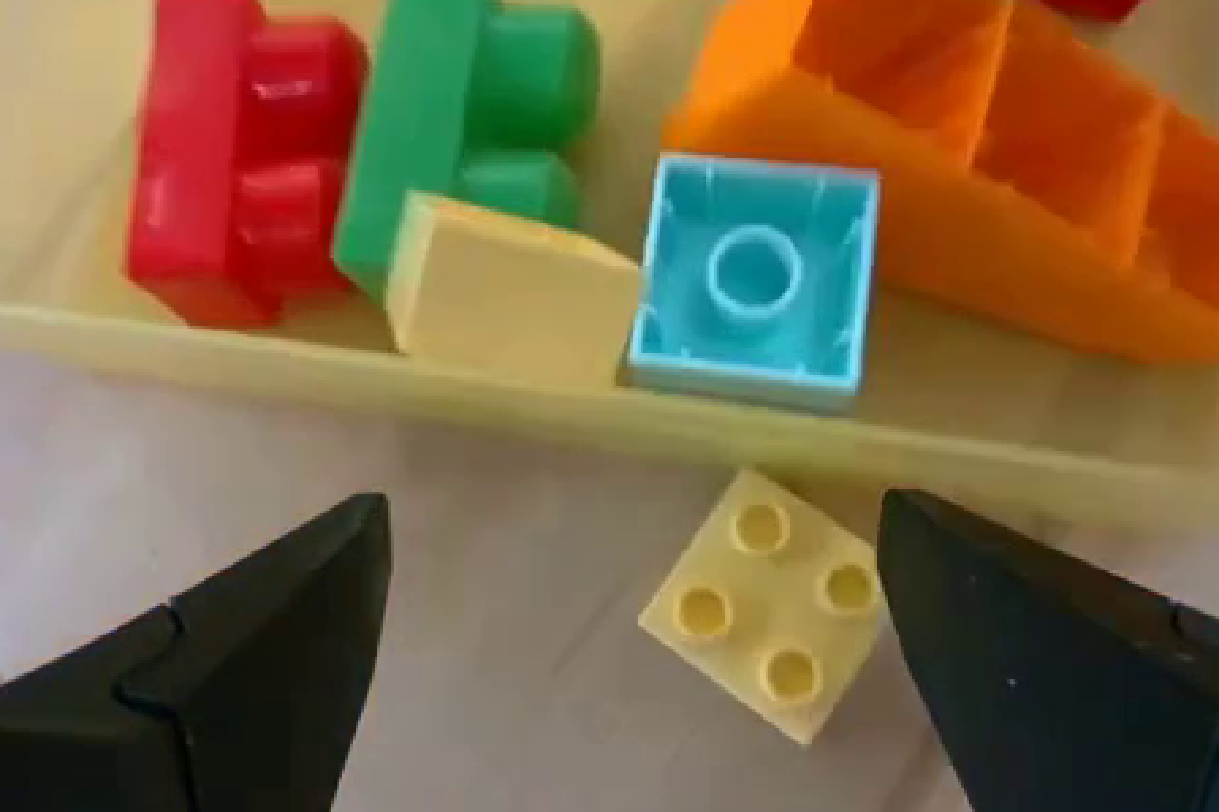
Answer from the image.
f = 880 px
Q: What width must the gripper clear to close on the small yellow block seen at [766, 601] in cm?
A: 3.2 centimeters
